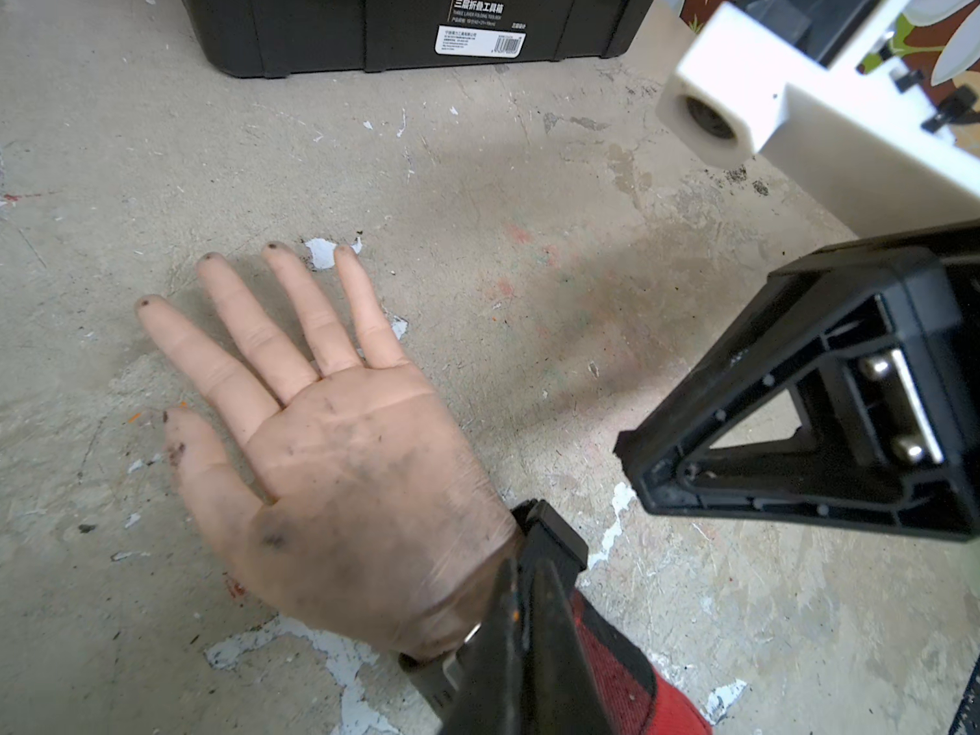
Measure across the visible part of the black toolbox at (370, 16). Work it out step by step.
Physical size: about 38.0 cm
Endpoints: (190, 16), (643, 16)
Apparent size = 643 - 190 = 453 px
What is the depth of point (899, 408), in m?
0.11
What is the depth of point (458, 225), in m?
0.29
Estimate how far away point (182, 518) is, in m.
0.18
